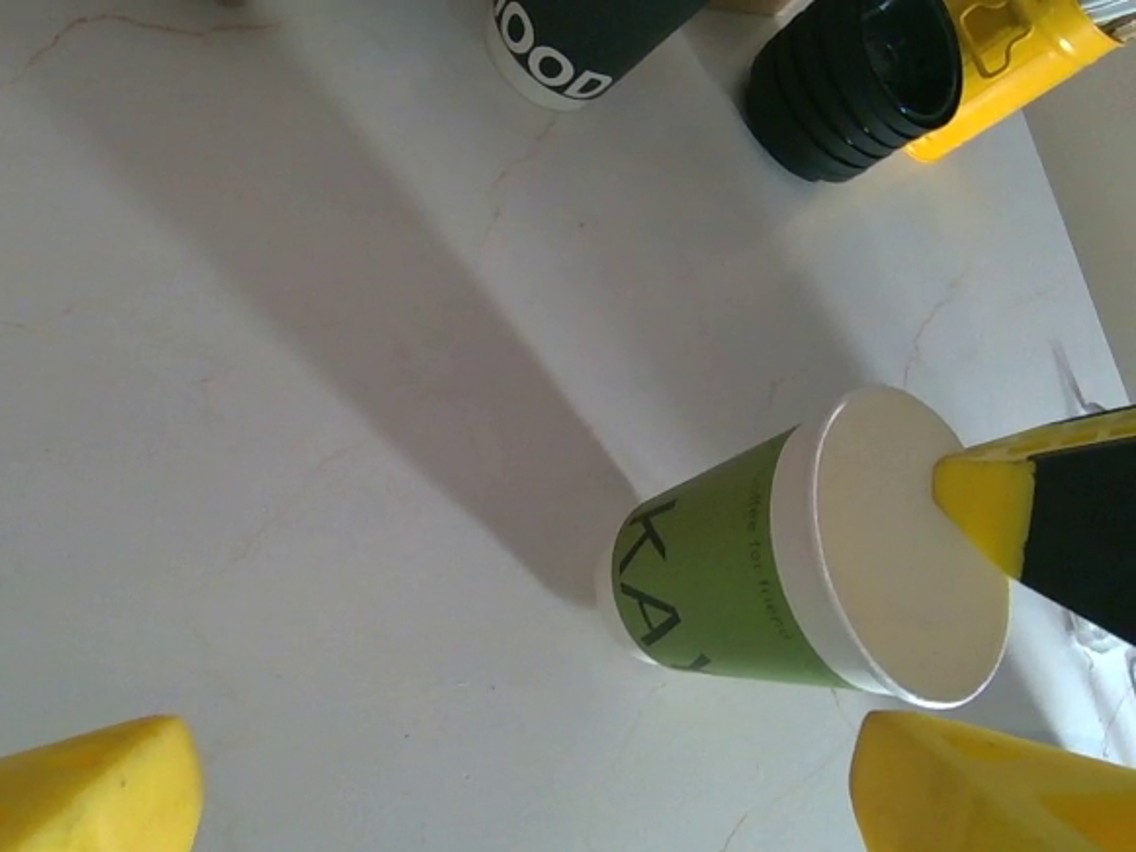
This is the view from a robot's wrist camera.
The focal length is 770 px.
From the image, the width of the cup at column 808, row 561 is estimated at 7.6 cm.
The longest measurement of the cup at column 808, row 561 is around 10.7 cm.
The depth of the cup at column 808, row 561 is 19.1 cm.
